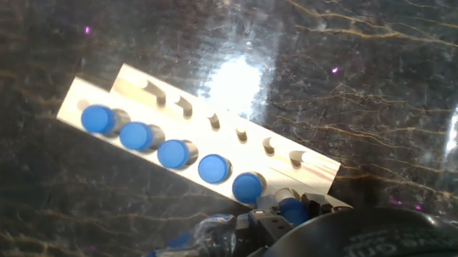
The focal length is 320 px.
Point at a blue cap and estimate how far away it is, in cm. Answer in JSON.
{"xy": [99, 115], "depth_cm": 21.8}
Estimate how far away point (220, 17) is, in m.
0.336
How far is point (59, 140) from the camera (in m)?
0.333
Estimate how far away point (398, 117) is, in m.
0.330
